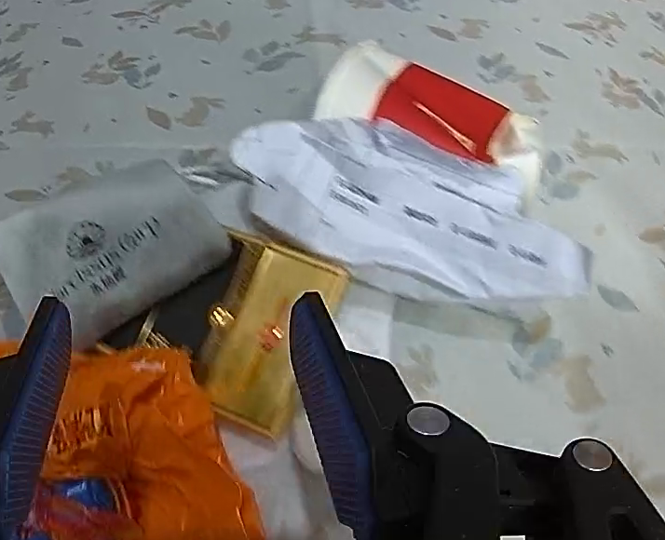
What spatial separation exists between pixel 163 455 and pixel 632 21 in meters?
0.37

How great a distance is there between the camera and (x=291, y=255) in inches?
6.90

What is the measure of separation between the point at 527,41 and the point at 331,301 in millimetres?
221

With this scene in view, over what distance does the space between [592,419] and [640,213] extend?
0.329ft

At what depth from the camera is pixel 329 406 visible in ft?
0.32

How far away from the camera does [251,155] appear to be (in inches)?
7.03

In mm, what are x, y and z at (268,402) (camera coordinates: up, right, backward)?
(-39, -17, -168)

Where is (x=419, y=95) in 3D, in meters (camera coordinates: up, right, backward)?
(0.067, 0.036, -0.221)

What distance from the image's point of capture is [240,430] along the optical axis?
0.603 feet

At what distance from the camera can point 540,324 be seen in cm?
20.9

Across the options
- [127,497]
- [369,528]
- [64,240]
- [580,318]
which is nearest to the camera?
[369,528]

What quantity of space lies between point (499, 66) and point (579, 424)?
0.616 ft

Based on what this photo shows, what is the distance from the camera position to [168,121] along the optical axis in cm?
26.4

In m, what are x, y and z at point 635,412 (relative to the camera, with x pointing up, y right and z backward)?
(-0.056, 0.115, -0.189)

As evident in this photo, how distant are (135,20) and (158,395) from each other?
255 millimetres

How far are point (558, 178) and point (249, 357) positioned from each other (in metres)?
0.16

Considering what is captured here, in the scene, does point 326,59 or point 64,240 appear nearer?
point 64,240

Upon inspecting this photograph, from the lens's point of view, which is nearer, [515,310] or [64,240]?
[64,240]

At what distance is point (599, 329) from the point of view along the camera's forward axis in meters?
0.21

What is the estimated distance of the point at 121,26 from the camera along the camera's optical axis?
0.31 metres

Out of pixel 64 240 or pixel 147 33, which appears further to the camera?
pixel 147 33

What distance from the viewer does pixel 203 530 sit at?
5.72 inches

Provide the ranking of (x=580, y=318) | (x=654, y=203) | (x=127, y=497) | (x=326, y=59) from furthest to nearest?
(x=326, y=59)
(x=654, y=203)
(x=580, y=318)
(x=127, y=497)
